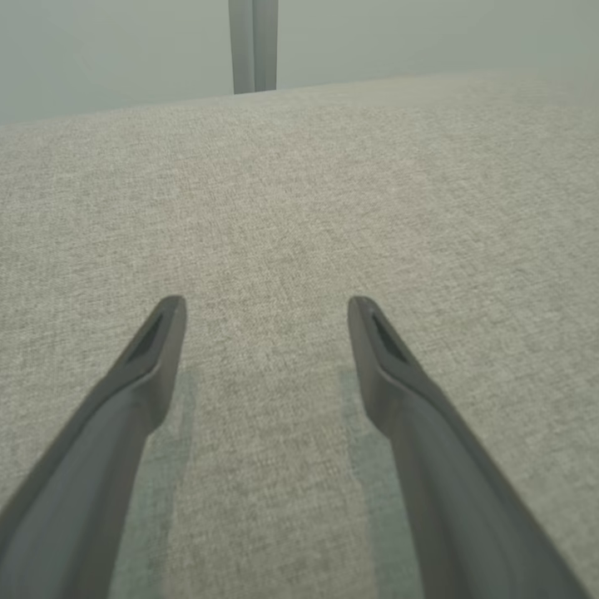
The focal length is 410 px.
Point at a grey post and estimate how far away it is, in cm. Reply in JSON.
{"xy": [253, 45], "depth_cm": 57.4}
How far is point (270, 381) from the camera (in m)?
0.118
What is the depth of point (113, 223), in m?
0.171
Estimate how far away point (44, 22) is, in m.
0.479
